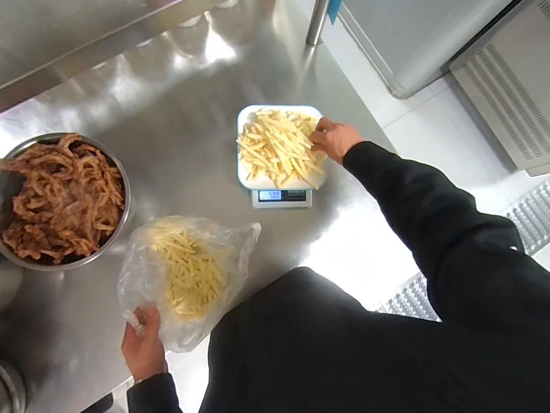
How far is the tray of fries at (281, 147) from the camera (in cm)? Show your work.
Opposite edges: (237, 155), (326, 155)
Physical span ≈ 20.1 cm
Span in the image = 326 - 237 = 89 px
Focal length ≈ 260 px
Distance from the camera = focal length × physical span / span in the image = 260 × 20.1 / 89 = 58.7 cm
